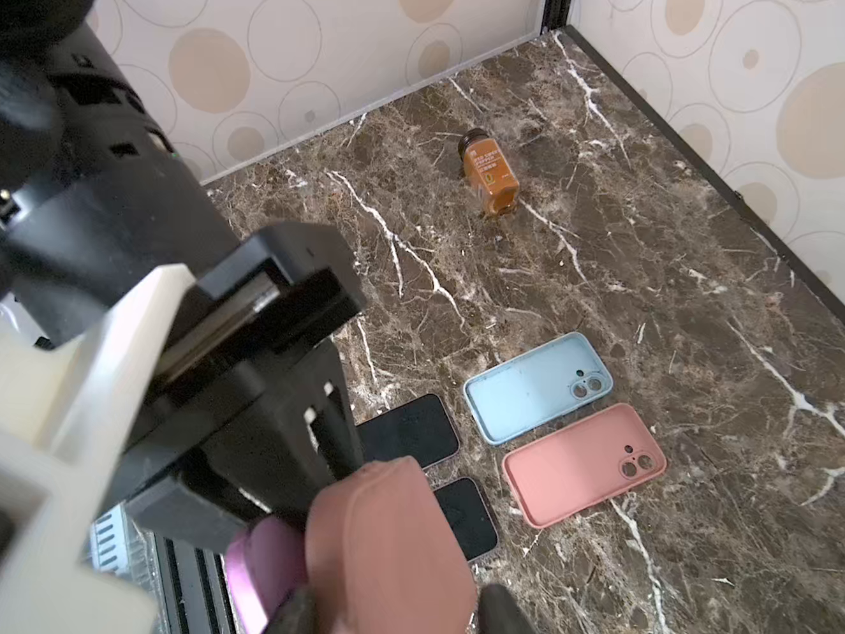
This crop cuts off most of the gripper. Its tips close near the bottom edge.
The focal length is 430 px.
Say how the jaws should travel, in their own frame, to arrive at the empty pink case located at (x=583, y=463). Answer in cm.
Move 19.3 centimetres right, 19.3 centimetres down and 28.3 centimetres forward.
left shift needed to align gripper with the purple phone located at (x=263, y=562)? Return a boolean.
True
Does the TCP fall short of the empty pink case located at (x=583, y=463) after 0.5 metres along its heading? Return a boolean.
False
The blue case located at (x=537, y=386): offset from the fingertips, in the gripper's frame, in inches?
The fingertips will meet the blue case located at (x=537, y=386) after a gripper-frame move of 6.2 inches right, 5.7 inches down and 13.7 inches forward.
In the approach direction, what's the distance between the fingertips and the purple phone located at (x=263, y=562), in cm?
1.2 centimetres from the fingertips.
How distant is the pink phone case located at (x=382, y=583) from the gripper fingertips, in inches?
My estimate: 0.3 inches.
